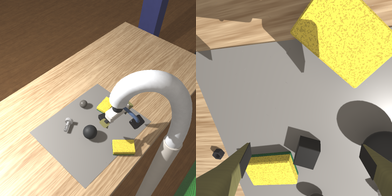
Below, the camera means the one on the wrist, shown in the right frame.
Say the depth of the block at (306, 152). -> That's 9.0 in.
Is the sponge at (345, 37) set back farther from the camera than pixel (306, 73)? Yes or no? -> No
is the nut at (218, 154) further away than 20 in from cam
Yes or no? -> No
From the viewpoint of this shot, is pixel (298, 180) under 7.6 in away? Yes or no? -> No
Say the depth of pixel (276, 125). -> About 9.7 in.
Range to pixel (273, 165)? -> About 10.0 in.
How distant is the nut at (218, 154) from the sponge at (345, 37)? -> I get 12.0 in.
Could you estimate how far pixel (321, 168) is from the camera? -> Pixel (321, 168) sits about 10.8 in away.
